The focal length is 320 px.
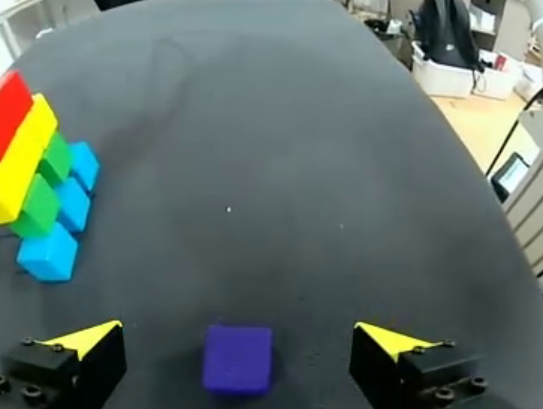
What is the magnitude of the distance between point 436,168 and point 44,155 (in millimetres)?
301

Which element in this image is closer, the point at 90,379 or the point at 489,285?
the point at 90,379

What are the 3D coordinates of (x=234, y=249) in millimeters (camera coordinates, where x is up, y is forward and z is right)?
(-28, 197, -23)

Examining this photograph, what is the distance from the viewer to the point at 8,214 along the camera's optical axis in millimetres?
133

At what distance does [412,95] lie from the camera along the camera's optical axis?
30.6cm

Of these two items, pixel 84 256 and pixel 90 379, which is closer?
pixel 90 379

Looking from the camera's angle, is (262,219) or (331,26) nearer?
(262,219)

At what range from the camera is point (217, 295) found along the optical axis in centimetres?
17.8

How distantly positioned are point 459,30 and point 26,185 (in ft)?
6.528

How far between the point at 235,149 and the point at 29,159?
0.158m

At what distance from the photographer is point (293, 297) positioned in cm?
17.8

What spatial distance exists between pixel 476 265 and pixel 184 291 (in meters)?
0.198

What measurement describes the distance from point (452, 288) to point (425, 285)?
0.021m

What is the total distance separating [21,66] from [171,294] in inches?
23.75

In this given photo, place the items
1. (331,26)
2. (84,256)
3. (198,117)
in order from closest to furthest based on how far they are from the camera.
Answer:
(84,256), (198,117), (331,26)

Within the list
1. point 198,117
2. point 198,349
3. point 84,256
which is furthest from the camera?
point 198,117

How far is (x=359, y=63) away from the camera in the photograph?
1.133 ft

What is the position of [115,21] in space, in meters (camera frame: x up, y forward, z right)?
(0.374, 0.502, -0.302)

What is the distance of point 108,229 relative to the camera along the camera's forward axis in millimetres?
206

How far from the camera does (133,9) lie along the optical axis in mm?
542

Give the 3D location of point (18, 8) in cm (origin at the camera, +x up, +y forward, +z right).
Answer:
(166.7, 157.4, -200.8)

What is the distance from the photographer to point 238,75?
32.7cm

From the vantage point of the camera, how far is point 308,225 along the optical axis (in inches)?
8.18
